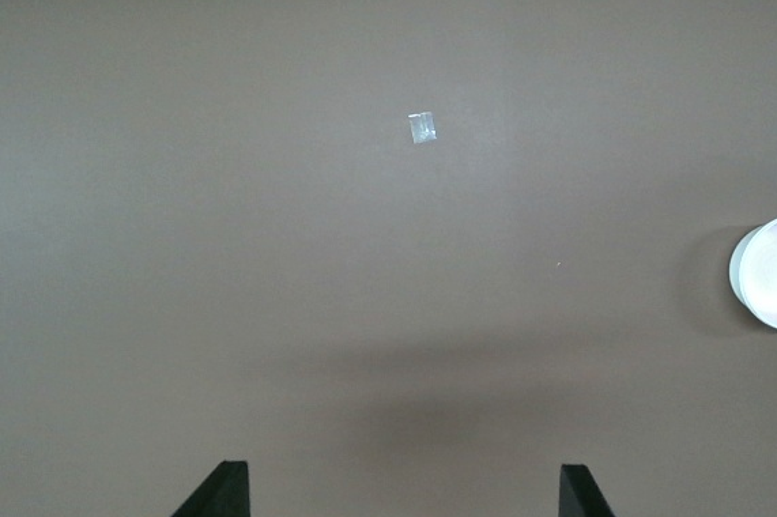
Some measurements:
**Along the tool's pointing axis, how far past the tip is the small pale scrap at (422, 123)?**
I'd say 39.3 cm.

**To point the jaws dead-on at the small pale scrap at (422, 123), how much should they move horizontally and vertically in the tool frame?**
It's 0.8 cm to the left and 18.4 cm up.

